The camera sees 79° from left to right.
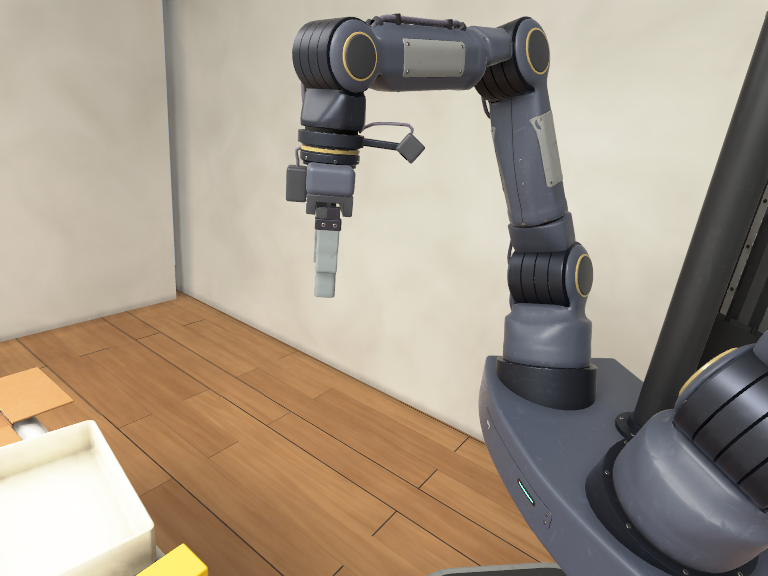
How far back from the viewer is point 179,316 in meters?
2.673

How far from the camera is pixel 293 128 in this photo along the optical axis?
6.991 ft

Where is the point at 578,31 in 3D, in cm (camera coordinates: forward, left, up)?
(137.1, -57.3, 75.6)

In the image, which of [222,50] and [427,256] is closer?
[427,256]

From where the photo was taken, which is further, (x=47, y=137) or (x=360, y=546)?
(x=47, y=137)

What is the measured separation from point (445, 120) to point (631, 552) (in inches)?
58.80

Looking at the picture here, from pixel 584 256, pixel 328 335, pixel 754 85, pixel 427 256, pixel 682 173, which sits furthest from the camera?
pixel 328 335

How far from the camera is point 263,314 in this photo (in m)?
2.559

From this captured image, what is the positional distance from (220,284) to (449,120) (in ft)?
5.613

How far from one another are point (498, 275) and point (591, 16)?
2.739 feet

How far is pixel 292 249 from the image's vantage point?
2.308 meters

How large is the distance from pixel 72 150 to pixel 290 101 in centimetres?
109.3

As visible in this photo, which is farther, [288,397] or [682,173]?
[288,397]

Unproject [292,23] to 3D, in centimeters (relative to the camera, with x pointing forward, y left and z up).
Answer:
(200.4, 39.4, 113.9)

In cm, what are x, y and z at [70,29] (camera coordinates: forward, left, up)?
(209.2, 141.0, 116.3)

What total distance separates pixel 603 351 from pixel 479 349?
0.446 m

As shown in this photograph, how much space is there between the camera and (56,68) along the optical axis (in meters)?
2.091

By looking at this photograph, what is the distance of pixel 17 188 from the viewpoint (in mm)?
2099

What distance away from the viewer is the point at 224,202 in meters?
2.553

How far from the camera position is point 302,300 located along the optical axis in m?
2.345

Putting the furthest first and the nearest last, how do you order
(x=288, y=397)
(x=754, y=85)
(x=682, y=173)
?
(x=288, y=397), (x=682, y=173), (x=754, y=85)

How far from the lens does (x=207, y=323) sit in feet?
8.613

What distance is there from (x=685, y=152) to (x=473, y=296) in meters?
0.799
